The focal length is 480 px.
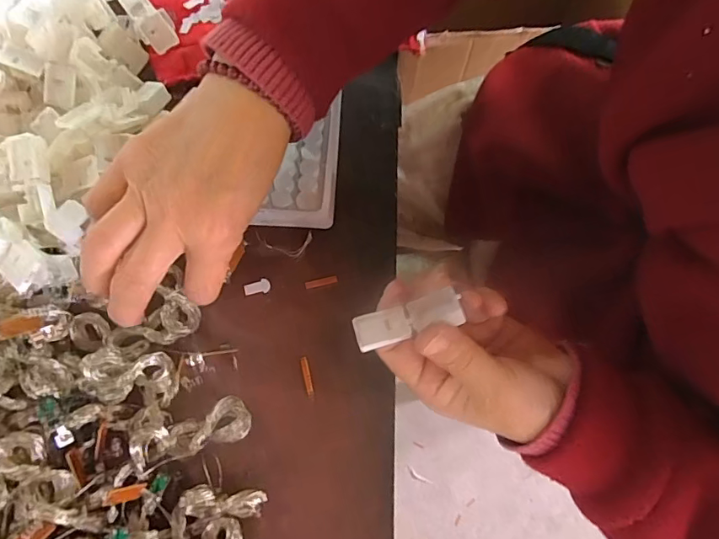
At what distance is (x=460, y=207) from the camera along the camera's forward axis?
43.5 centimetres

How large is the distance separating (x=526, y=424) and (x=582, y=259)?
0.18 m

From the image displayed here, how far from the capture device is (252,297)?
32.4 centimetres

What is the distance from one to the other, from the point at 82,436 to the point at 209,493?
7.9 centimetres

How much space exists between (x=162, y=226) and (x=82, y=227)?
3.95 inches

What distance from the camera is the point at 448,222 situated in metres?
0.45

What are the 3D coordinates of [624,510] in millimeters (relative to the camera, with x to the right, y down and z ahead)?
(139, 127, 250)

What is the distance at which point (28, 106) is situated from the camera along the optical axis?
1.112 feet

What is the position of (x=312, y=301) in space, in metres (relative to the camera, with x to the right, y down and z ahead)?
(-0.032, 0.022, 0.323)

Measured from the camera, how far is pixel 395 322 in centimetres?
24.6

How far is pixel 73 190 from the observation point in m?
0.32

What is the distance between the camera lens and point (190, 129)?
248 mm

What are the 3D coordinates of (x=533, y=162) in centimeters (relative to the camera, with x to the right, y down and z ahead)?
(14.1, -8.7, 38.8)

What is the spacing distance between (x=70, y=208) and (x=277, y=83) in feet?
0.53

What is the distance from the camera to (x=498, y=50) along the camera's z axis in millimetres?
653

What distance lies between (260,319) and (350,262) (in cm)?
7.2

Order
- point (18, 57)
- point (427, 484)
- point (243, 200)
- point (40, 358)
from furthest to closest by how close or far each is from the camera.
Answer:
point (427, 484) > point (18, 57) > point (40, 358) > point (243, 200)

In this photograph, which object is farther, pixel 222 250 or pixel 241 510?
pixel 241 510

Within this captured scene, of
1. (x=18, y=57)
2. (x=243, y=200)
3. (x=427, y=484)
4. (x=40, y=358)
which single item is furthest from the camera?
(x=427, y=484)

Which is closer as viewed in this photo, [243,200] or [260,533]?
[243,200]

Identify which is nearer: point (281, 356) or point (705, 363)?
point (705, 363)

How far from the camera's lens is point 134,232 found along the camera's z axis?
0.791 feet

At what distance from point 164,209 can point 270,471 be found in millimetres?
171
